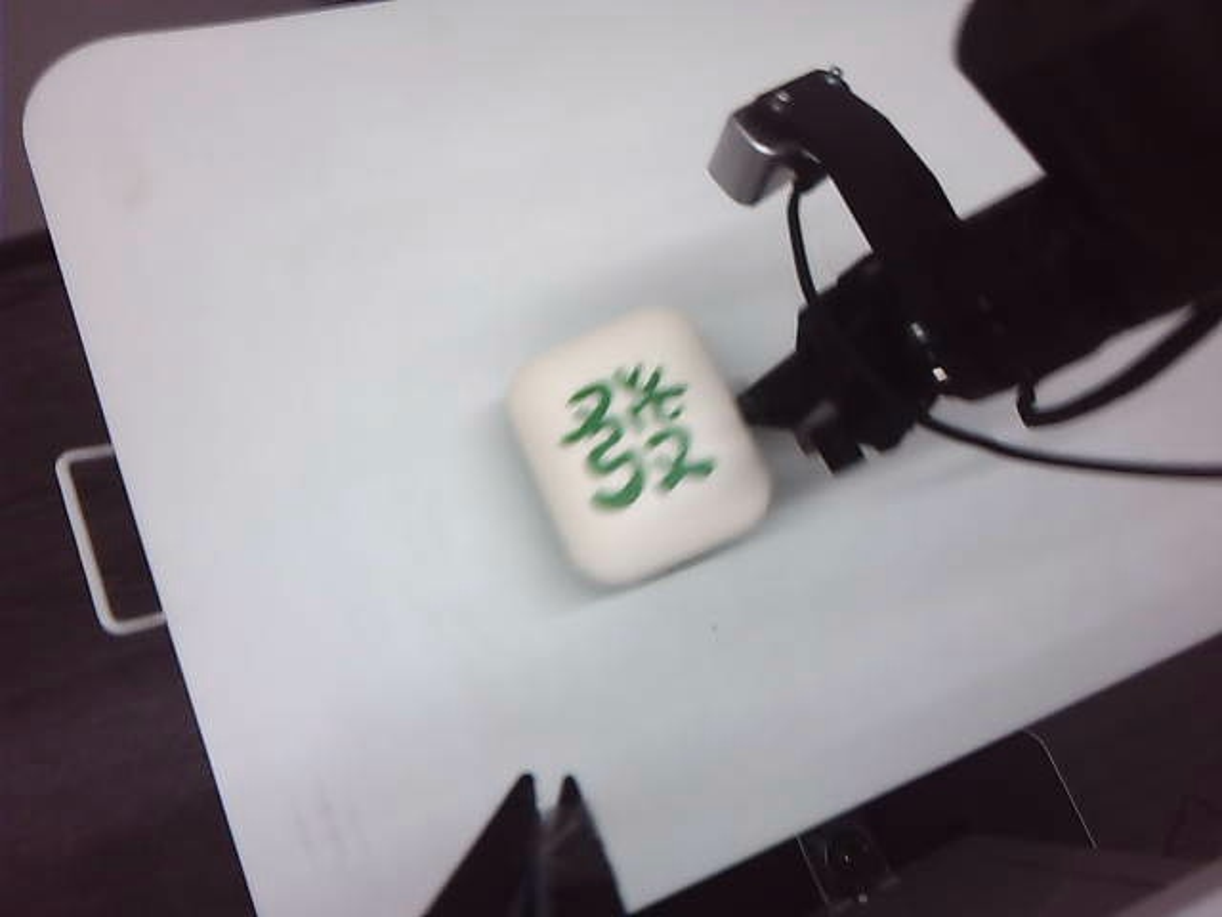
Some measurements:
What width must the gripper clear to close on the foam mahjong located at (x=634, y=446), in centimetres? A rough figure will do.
Maybe 9 cm.
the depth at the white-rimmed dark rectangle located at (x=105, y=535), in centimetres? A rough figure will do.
39 cm from the camera.
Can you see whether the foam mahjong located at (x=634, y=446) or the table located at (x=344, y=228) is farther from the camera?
The table sits farther back.
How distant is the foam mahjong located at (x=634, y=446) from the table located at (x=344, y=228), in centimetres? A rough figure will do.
~19 cm
